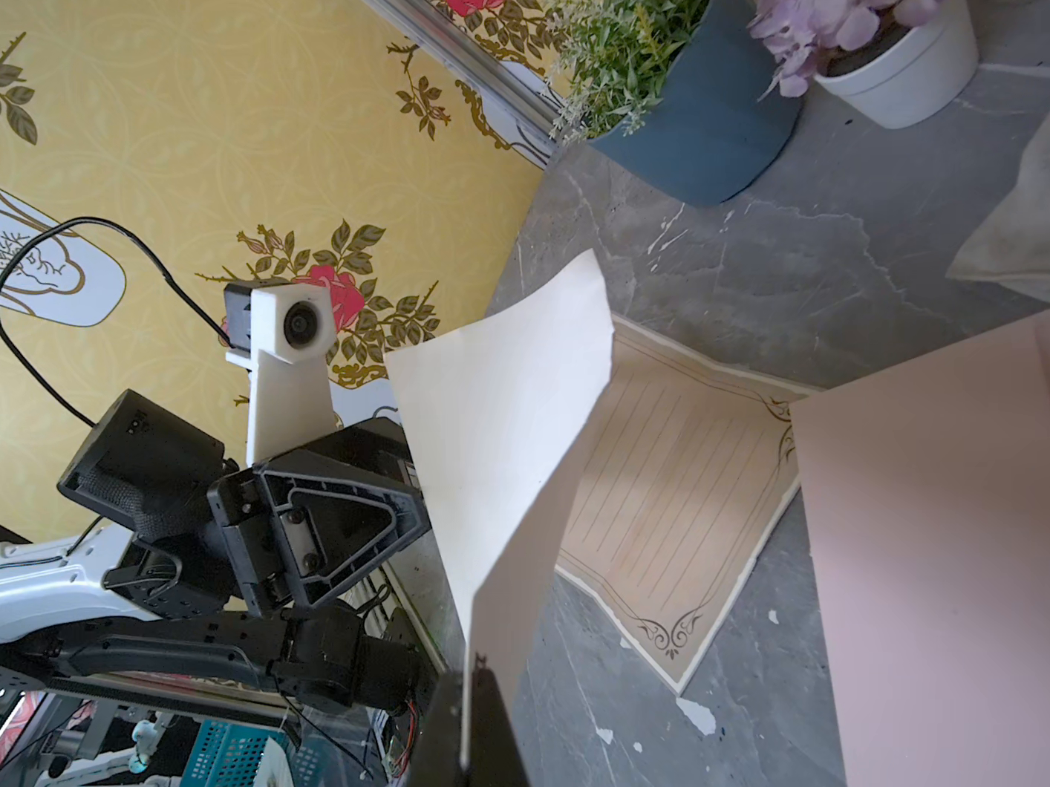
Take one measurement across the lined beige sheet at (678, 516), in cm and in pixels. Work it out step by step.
Real span ~ 19.2 cm
Edges: (645, 654), (715, 365)
Span in the image = sqrt((715 - 645)**2 + (654 - 365)**2) = 297 px
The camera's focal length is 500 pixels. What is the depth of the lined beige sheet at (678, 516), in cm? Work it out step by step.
Depth = focal length * real span / span in the image = 500 * 19.2 / 297 = 32.3 cm
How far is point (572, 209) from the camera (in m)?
0.658
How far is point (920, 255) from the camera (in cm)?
27.3
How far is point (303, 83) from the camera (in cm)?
70.4
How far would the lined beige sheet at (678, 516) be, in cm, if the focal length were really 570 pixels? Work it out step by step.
Depth = focal length * real span / span in the image = 570 * 19.2 / 297 = 36.8 cm
